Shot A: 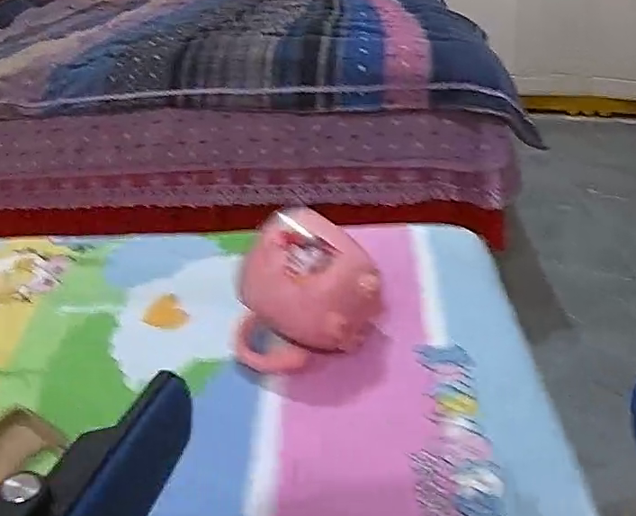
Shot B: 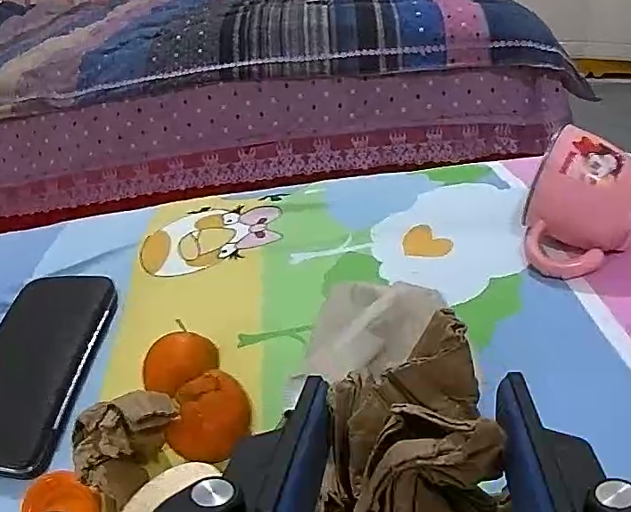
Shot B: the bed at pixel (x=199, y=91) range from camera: 102.6 centimeters
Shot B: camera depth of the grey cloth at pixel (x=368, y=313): 26.3 centimeters
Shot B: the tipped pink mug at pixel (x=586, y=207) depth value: 31.0 centimeters
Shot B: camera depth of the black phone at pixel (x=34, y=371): 28.9 centimeters
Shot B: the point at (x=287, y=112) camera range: 104.8 centimeters
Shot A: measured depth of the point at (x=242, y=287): 34.5 centimeters
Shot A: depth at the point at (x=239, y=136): 107.3 centimeters
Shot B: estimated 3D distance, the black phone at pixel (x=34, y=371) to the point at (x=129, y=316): 7.7 centimeters
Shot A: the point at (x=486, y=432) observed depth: 28.3 centimeters
